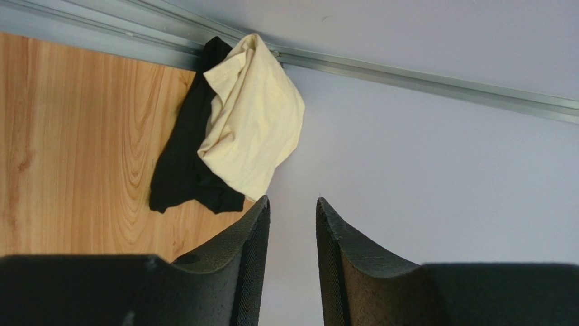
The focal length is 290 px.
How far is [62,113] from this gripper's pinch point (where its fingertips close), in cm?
27.0

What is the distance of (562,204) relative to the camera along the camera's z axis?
0.45m

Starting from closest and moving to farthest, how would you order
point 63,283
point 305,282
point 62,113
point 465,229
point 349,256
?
point 63,283 < point 349,256 < point 62,113 < point 465,229 < point 305,282

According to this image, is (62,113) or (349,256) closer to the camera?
(349,256)

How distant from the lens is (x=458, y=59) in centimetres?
39.6

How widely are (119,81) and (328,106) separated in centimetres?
38.7

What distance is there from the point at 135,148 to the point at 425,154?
47.0 cm

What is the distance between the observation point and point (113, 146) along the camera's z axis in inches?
13.28

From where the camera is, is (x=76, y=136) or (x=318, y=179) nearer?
(x=76, y=136)

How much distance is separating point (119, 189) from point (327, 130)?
392 mm

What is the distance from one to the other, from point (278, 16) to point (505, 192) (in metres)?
0.45

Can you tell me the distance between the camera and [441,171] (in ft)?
1.72

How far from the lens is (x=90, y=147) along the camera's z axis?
1.036 ft

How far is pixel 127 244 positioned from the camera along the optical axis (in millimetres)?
397

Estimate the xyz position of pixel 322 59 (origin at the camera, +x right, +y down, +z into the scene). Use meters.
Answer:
(0.056, -0.206, 0.565)

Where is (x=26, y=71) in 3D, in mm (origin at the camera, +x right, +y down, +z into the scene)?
(-230, -81, 250)

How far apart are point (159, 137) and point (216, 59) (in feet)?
0.45

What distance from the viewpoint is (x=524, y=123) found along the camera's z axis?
461mm

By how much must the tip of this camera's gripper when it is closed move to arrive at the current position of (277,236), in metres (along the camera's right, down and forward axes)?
(-0.039, 0.147, 0.547)

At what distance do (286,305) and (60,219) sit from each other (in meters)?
0.54

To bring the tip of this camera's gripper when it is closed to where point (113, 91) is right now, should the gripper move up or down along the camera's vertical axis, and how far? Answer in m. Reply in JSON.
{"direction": "up", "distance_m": 0.101}

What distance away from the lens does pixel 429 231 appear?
545mm

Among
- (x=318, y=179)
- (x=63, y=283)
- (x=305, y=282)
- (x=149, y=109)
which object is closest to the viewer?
(x=63, y=283)

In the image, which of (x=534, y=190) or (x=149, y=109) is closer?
(x=149, y=109)

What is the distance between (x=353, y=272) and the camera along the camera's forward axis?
63 millimetres

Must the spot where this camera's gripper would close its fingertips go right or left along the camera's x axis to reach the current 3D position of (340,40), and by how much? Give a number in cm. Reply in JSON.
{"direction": "right", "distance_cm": 7.2}

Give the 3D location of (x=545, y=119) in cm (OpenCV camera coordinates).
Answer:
(38.9, -7.2, 44.9)
